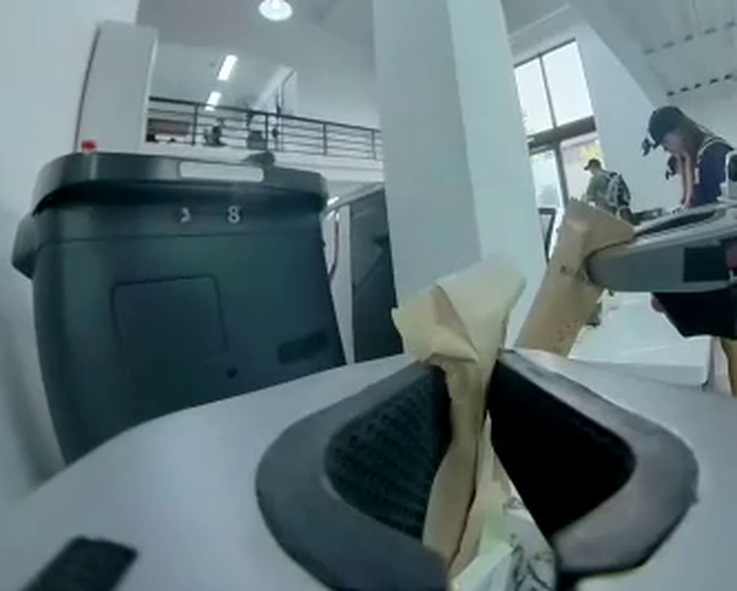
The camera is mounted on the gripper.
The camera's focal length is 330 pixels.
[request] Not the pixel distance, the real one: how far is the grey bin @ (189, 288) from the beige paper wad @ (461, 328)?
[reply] about 52.0 cm
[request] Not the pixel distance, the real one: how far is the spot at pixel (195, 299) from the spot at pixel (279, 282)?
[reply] about 15.3 cm
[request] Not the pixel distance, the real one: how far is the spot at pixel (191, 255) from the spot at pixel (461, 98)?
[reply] about 49.9 cm
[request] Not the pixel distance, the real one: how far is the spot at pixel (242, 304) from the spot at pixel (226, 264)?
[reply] about 6.9 cm
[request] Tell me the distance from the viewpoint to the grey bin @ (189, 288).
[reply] about 52.1 cm
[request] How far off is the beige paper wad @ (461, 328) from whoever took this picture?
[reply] about 9.6 cm
